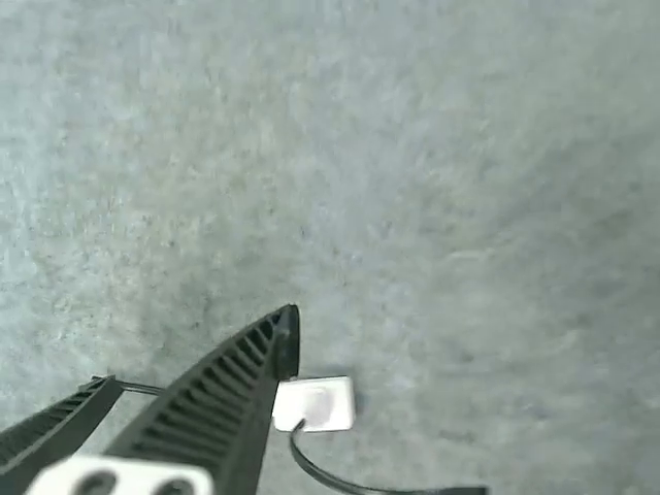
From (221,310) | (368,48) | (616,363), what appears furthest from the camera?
(368,48)

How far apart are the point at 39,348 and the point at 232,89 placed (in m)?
0.243

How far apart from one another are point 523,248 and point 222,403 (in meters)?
0.262

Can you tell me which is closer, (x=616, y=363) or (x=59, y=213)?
(x=616, y=363)

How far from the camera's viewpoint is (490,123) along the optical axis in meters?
0.329

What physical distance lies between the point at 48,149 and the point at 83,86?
2.32 inches

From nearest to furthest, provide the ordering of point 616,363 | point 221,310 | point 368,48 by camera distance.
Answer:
point 616,363, point 221,310, point 368,48

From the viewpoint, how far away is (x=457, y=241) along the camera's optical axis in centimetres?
31.6

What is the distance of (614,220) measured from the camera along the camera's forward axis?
30.4 cm

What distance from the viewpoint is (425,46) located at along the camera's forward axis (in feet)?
1.133

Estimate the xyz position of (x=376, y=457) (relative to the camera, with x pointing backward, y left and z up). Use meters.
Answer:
(-0.297, -0.022, -0.133)

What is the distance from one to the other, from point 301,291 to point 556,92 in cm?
22.5

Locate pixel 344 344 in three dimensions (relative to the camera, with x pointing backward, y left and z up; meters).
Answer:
(-0.313, -0.002, -0.065)

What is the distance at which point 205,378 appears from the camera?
0.098 metres

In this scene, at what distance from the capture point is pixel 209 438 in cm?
8.3

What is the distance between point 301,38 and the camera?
0.362m

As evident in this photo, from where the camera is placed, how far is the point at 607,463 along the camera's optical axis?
27.6cm

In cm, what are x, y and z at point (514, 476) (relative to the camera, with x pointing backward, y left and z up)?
(-28.3, -10.4, -13.9)

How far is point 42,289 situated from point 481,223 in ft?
1.080

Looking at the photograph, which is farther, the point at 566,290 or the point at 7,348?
the point at 7,348

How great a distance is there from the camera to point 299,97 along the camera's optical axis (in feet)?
1.160

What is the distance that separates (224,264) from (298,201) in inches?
2.78
